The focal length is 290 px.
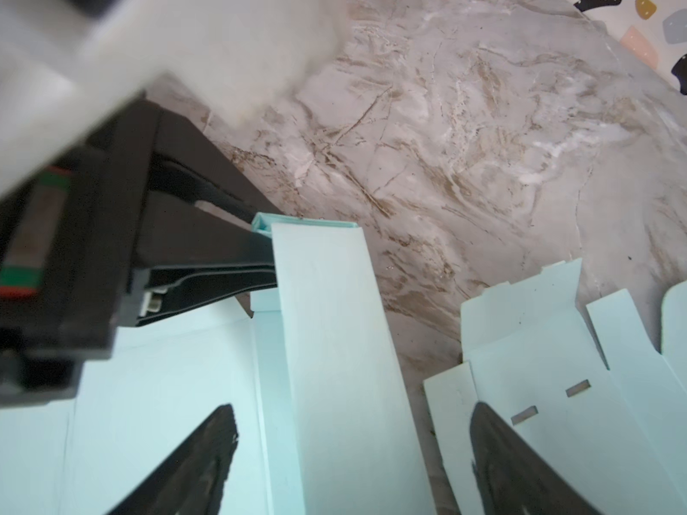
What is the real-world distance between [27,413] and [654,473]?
381 millimetres

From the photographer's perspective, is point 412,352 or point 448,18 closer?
point 412,352

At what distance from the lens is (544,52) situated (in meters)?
0.318

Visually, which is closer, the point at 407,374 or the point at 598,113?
the point at 407,374

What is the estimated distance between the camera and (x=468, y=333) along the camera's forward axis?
192mm

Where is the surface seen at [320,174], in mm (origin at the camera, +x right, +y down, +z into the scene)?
(-19, -66, 245)

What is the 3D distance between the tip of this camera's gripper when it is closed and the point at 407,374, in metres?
0.109

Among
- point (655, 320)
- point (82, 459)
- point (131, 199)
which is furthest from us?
point (655, 320)

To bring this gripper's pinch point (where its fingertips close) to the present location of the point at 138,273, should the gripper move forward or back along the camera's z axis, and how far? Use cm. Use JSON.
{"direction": "back", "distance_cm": 1.7}

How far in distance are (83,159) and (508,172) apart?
0.285 metres

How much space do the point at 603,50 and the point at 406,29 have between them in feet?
0.764

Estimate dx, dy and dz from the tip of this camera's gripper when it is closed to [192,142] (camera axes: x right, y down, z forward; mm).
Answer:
(-53, -86, 5)

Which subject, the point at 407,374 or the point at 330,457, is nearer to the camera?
the point at 330,457

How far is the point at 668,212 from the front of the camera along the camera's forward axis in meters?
0.250

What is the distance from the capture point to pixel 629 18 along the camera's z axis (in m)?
0.345

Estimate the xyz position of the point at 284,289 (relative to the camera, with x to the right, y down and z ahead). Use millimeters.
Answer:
(-19, 10, 95)

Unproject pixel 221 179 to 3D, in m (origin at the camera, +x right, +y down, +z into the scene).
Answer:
(-0.044, -0.026, 0.106)

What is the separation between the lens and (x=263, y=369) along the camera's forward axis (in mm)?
190

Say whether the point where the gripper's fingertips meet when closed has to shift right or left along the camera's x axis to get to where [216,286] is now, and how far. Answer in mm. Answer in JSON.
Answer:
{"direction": "left", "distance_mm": 57}

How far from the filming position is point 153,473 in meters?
0.069

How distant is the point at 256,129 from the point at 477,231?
0.207 metres

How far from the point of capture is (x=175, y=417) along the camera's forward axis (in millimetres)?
179

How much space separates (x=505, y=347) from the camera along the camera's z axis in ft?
0.661

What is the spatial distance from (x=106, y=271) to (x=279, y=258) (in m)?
0.045

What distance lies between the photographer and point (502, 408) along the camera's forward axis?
0.612ft

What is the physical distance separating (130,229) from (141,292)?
0.021m

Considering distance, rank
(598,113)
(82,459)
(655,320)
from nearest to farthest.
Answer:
(82,459), (655,320), (598,113)
